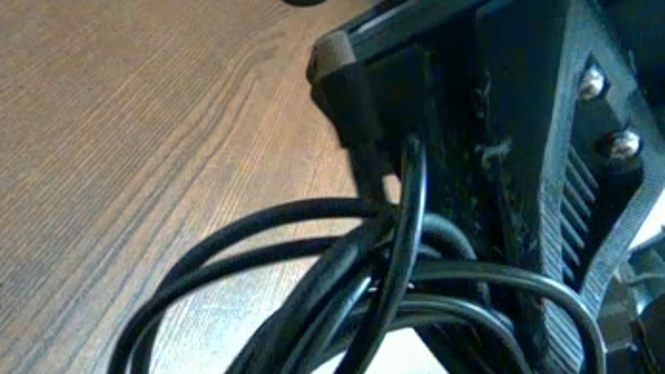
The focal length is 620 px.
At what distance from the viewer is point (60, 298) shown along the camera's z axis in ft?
0.790

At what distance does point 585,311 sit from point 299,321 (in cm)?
6.3

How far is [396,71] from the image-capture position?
0.503ft

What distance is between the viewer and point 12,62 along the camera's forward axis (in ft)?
0.969

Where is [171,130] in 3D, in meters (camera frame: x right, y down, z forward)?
(-0.096, -0.033, 0.361)

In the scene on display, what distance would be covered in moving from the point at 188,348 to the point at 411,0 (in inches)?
7.49

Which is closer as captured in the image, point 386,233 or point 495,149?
point 386,233

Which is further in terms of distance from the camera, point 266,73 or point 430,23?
point 266,73

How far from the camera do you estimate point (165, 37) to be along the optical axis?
1.360 feet

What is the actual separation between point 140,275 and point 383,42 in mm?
178

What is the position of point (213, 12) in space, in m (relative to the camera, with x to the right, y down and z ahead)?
(-0.094, -0.135, 0.484)

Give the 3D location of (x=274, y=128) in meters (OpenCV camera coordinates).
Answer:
(-0.044, -0.042, 0.455)

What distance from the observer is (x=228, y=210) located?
36.0 centimetres

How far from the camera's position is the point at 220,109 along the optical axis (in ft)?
1.363

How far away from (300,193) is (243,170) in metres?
0.054

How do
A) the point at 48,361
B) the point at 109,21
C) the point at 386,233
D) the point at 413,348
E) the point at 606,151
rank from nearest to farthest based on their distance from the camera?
1. the point at 386,233
2. the point at 606,151
3. the point at 48,361
4. the point at 109,21
5. the point at 413,348

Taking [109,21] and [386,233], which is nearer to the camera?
[386,233]

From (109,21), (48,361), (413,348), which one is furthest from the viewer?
(413,348)

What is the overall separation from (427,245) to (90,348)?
176mm

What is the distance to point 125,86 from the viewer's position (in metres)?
0.353

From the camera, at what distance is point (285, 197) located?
415 millimetres

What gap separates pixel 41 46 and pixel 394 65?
23.9 cm

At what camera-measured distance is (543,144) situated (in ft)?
0.426
